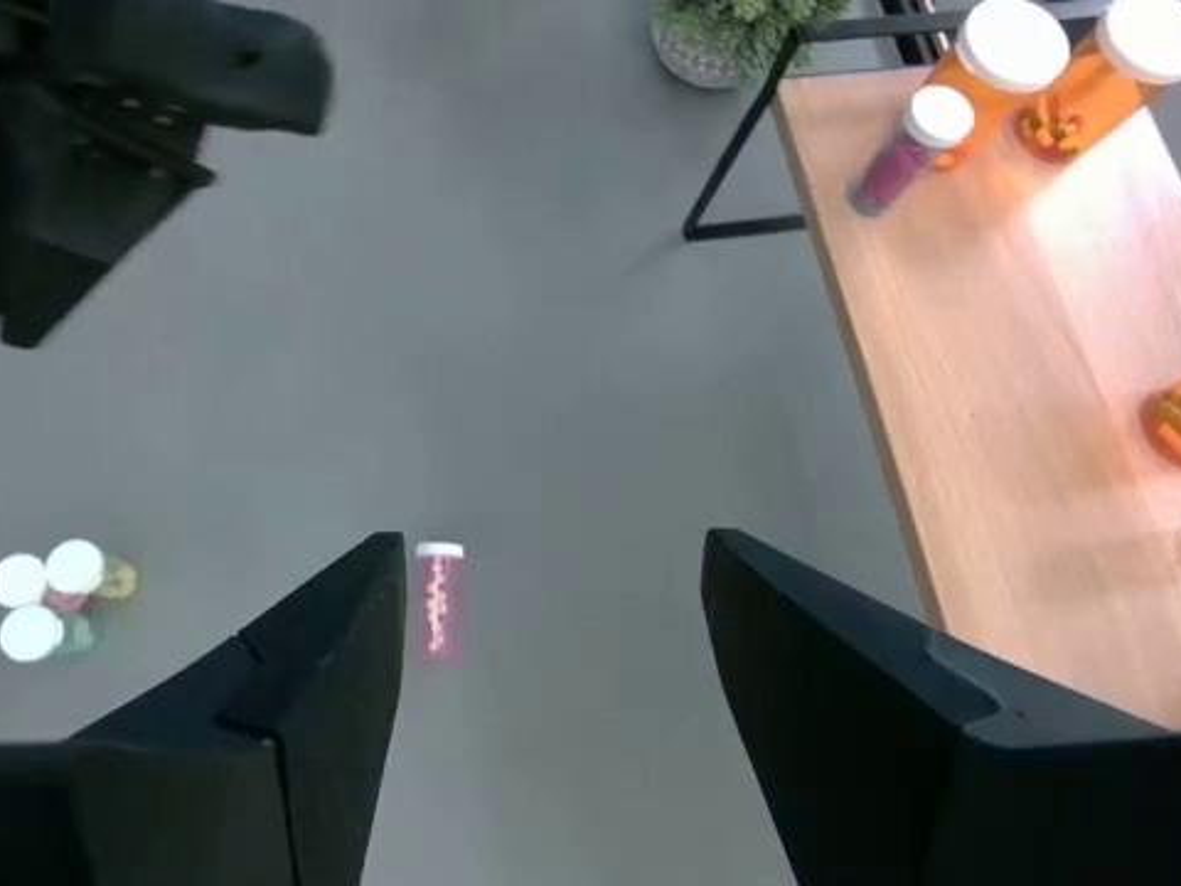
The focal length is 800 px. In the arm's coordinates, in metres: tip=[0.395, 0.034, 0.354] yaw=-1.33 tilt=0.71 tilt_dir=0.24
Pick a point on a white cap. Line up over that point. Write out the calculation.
White cap: pixel (1155, 38)
Where the gripper would land: (509, 694)
Error right in the image ≈ 0.271 m
Error up in the image ≈ 0.259 m
Image right, in the arm's axes = (cos(yaw), sin(yaw)) = (cos(-1.33), sin(-1.33)) = (0.238, -0.971)
Image up, in the arm's axes = (-sin(yaw), cos(yaw)) = (0.971, 0.238)
Move = error right × image right + error up × image up = 0.271 × (0.238, -0.971) + 0.259 × (0.971, 0.238) = (0.316, -0.201) m
Goal = tip + move = (0.395, 0.034) + (0.316, -0.201) = (0.711, -0.167) m
Length of the move = √(0.316² + (-0.201)²) = 0.375 m
Lined up to begin with (within 0.02 m)? 0.375 ≥ 0.02, so no
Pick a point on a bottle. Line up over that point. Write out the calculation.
Bottle: pixel (936, 121)
Where the gripper would land: (509, 694)
Error right in the image ≈ 0.176 m
Error up in the image ≈ 0.222 m
Image right, in the arm's axes = (cos(yaw), sin(yaw)) = (cos(-1.33), sin(-1.33)) = (0.238, -0.971)
Image up, in the arm's axes = (-sin(yaw), cos(yaw)) = (0.971, 0.238)
Move = error right × image right + error up × image up = 0.176 × (0.238, -0.971) + 0.222 × (0.971, 0.238) = (0.257, -0.118) m
Goal = tip + move = (0.395, 0.034) + (0.257, -0.118) = (0.652, -0.084) m
Length of the move = √(0.257² + (-0.118)²) = 0.283 m
Lined up to begin with (within 0.02 m)? 0.283 ≥ 0.02, so no
